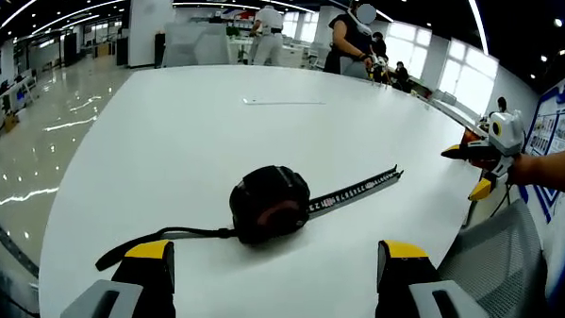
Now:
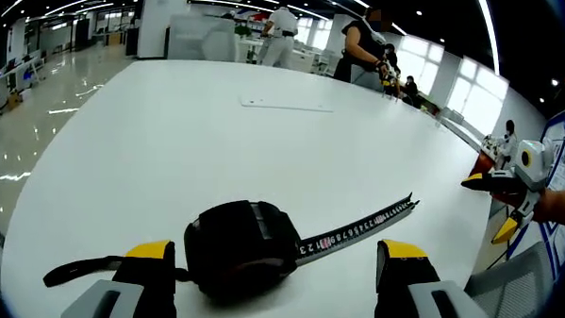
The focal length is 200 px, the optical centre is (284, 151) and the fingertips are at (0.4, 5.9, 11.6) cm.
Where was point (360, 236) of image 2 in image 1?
[355, 197]
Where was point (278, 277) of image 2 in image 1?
[295, 226]
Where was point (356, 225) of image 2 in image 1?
[350, 189]
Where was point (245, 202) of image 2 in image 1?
[272, 166]
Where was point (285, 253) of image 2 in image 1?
[300, 201]
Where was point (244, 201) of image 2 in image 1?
[272, 166]
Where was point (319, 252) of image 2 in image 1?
[324, 209]
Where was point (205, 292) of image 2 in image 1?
[244, 242]
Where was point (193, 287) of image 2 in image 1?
[234, 241]
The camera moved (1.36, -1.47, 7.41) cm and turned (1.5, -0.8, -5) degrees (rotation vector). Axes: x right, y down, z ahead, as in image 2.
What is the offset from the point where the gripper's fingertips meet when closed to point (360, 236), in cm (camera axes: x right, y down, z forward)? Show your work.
In image 1: (355, 197)
Lens distortion: too large to triangulate
Estimated depth ≈ 22.2 cm
Right of the camera ≈ 9.5 cm
Down from the camera ≈ 10.6 cm
From the fingertips = (right, down, depth) - fingertips = (9.5, 10.6, 22.2) - (0.4, 5.9, 11.6) = (9.1, 4.7, 10.6) cm
Between the fingers? no
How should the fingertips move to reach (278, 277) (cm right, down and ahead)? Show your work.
In image 1: (295, 226)
Lens distortion: too large to triangulate
Estimated depth ≈ 14.9 cm
Right of the camera ≈ -0.5 cm
Down from the camera ≈ 11.0 cm
From the fingertips = (right, down, depth) - fingertips = (-0.5, 11.0, 14.9) - (0.4, 5.9, 11.6) = (-0.9, 5.1, 3.3) cm
Between the fingers? no
